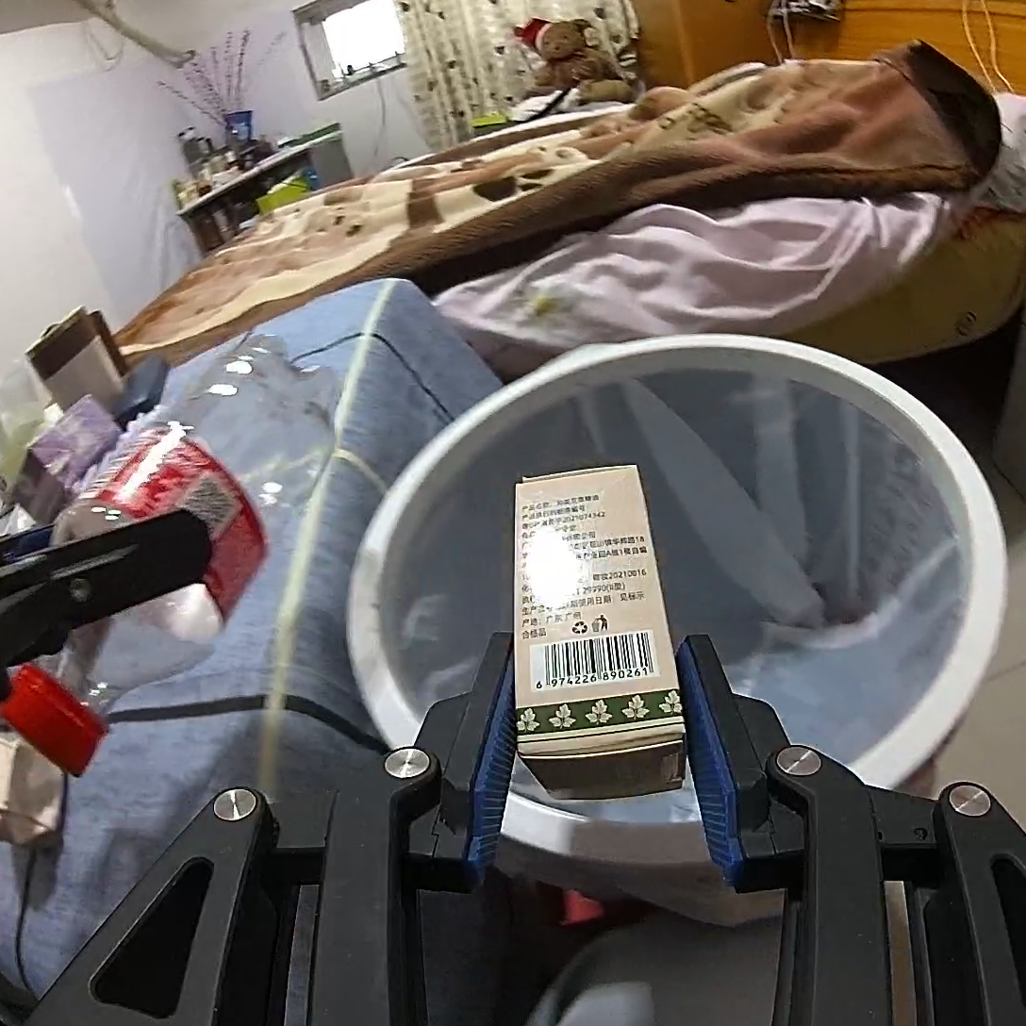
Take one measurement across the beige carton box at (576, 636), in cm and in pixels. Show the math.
True span ≈ 3.0 cm
Opposite edges: (513, 645), (667, 625)
Apparent span = √((667 - 513)² + (645 - 625)²) = 155 px
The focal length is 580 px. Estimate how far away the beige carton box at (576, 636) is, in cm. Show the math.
Depth = focal length · true span / apparent span = 580 · 3.0 / 155 = 11.2 cm
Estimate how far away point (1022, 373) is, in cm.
67.7
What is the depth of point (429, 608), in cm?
23.8
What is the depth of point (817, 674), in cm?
28.6
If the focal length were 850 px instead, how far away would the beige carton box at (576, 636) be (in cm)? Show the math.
Depth = focal length · true span / apparent span = 850 · 3.0 / 155 = 16.5 cm
